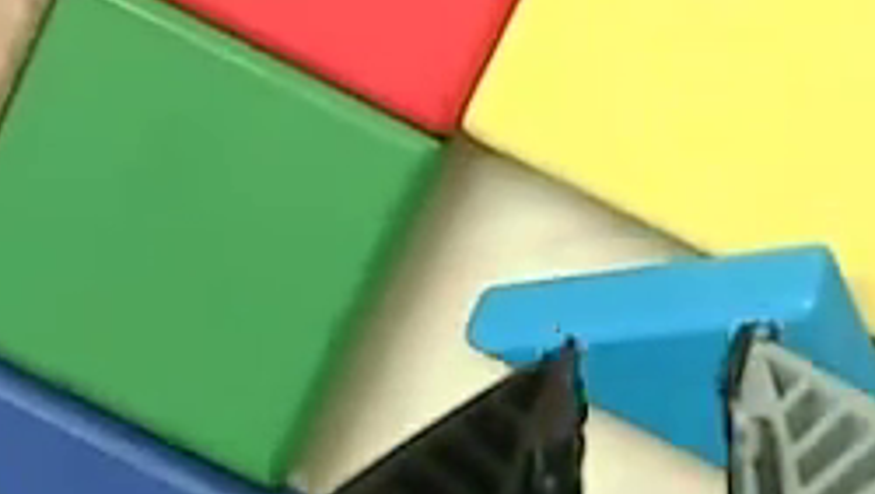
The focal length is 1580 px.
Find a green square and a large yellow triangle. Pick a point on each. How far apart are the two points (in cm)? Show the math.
Green square: pixel (187, 215), depth: about 13.9 cm
Large yellow triangle: pixel (761, 50), depth: about 13.6 cm
Offset across the image: about 5.2 cm
Depth offset = 13.9 - 13.6 = 0.3 cm
Distance = sqrt(offset across the image^2 + depth offset^2) = sqrt(5.2^2 + 0.3^2) = 5.2 cm
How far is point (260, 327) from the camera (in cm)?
14.0
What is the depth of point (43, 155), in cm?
13.8
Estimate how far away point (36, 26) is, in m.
0.138
